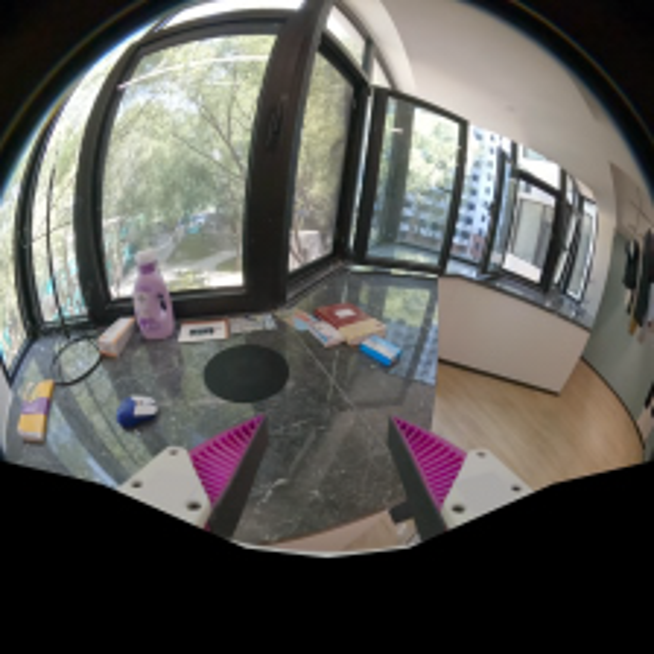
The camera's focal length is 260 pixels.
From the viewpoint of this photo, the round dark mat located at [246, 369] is 61.6 cm away.
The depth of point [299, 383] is 59.5 cm.
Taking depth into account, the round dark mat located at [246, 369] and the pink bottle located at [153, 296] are 35.0 cm apart.
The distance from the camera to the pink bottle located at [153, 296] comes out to 59.8 cm.
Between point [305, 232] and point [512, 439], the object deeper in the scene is point [512, 439].
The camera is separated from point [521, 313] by 170.0 cm.
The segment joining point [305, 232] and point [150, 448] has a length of 99.6 cm.
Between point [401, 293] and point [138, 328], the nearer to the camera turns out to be point [138, 328].
